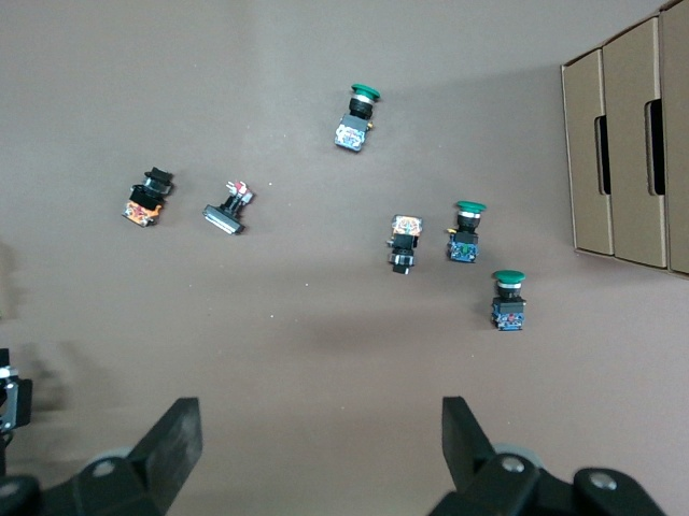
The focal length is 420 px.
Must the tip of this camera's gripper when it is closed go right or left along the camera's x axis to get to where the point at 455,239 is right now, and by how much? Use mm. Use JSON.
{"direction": "right", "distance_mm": 153}

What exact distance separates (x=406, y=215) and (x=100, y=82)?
43.7cm

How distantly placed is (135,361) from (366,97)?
488mm

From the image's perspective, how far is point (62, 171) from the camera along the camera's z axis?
55.6 centimetres

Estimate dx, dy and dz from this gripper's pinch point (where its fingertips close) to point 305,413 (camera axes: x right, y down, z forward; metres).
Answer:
(-0.050, 0.165, 0.442)

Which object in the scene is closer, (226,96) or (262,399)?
(226,96)

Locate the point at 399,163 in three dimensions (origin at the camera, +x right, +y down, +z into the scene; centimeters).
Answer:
(7.0, -12.7, 55.0)

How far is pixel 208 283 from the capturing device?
1.895 ft

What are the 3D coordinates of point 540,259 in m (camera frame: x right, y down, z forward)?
(0.265, 0.000, 0.568)

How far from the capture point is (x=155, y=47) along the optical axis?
0.531 metres

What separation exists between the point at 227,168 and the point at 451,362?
41.0cm

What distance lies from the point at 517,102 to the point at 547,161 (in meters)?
0.087

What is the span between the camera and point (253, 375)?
598mm

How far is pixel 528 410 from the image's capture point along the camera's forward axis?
60.1 centimetres

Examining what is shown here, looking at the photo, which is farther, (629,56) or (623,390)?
(623,390)

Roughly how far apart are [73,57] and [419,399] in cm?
65.6

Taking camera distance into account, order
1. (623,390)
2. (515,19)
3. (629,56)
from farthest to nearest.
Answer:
(623,390)
(515,19)
(629,56)

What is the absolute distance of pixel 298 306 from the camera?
1.907 feet

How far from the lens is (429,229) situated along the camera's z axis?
0.563 m

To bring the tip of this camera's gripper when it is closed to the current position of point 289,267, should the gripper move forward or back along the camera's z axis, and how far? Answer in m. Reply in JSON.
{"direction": "forward", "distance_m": 0.409}

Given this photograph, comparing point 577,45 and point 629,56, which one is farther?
point 577,45

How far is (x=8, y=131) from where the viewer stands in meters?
0.549

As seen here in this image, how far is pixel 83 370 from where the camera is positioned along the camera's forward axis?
600 millimetres

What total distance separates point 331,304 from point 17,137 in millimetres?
475

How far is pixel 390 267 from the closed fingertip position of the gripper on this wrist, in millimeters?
416

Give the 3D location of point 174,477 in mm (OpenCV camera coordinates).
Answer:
(-54, 68, 128)

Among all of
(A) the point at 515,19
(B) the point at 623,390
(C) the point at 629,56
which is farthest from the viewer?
(B) the point at 623,390
